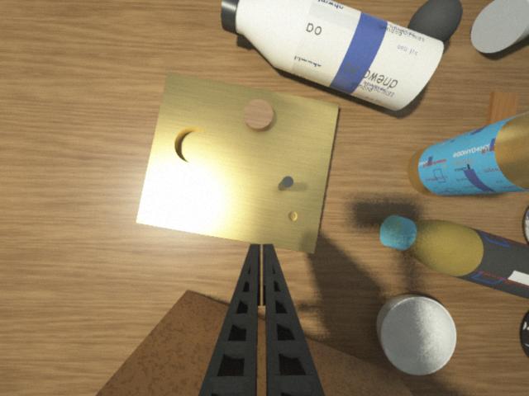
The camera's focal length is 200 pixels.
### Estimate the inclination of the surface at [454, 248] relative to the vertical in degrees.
70

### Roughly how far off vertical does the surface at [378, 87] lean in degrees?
20

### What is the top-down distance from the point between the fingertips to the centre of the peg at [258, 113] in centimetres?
11.6

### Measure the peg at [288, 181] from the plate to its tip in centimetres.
4.1

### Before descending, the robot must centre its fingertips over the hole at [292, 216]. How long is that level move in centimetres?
3.6

